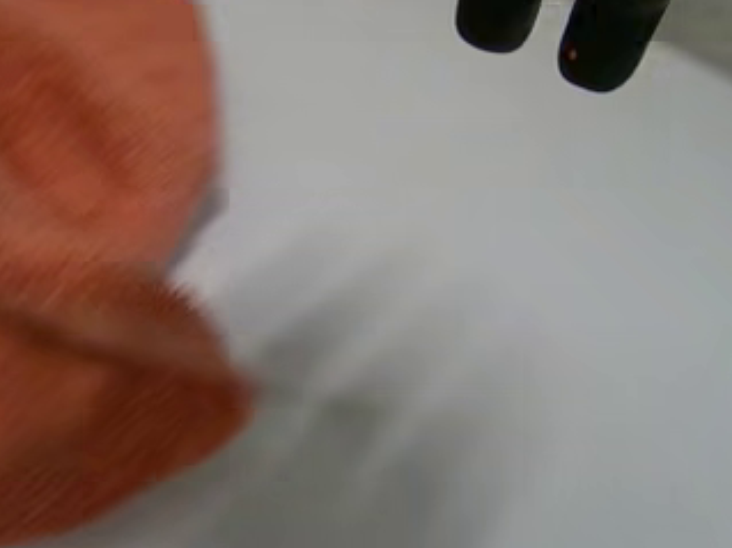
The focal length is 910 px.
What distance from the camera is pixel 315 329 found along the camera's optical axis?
0.274 metres

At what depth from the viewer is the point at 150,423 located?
211 mm

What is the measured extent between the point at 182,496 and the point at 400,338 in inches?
3.94

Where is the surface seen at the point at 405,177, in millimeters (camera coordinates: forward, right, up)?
(367, 14, 38)

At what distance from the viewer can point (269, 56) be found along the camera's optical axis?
0.408m

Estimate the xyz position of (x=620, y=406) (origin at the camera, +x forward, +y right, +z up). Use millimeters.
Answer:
(303, 80, -43)

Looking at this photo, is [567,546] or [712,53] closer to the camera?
[567,546]

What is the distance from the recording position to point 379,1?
521 millimetres

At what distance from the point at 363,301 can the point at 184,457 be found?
0.315 feet

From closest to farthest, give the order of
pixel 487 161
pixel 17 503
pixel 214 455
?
pixel 17 503
pixel 214 455
pixel 487 161

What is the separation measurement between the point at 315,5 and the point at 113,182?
231 mm

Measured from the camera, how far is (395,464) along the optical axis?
0.245 m

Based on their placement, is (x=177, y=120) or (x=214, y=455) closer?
(x=214, y=455)

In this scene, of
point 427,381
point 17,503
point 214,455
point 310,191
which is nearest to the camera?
point 17,503

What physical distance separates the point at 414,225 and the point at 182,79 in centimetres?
10.4

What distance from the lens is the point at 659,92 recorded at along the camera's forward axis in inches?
22.58

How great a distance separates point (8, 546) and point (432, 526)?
10.5cm

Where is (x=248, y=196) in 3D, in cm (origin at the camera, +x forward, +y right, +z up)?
(31.6, -4.1, 2.7)

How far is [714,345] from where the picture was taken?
0.355 metres

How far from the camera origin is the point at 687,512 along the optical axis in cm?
27.5

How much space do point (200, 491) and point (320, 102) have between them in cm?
22.0

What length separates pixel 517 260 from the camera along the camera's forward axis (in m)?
0.350

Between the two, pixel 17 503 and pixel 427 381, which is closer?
pixel 17 503
